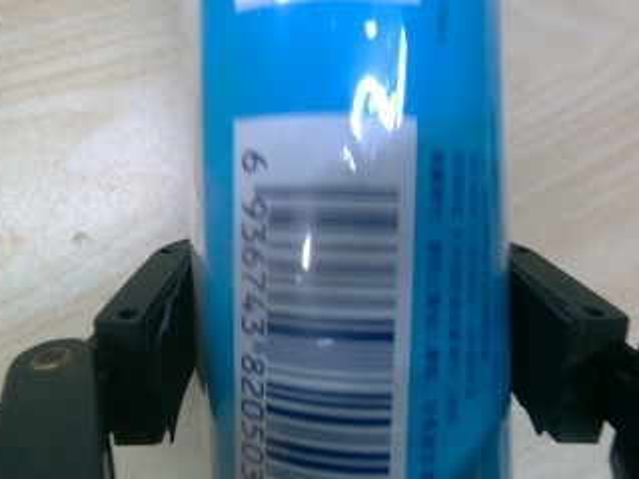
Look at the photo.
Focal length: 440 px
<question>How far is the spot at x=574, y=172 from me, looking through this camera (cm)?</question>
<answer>Roughly 13.3 centimetres</answer>
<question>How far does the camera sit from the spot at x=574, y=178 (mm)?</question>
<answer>Roughly 133 millimetres</answer>
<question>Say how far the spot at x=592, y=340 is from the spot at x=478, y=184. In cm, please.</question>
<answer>Roughly 3.1 centimetres</answer>
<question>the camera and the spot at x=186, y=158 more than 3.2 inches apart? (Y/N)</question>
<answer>Y</answer>
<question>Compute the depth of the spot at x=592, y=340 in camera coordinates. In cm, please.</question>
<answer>Roughly 6.8 centimetres</answer>
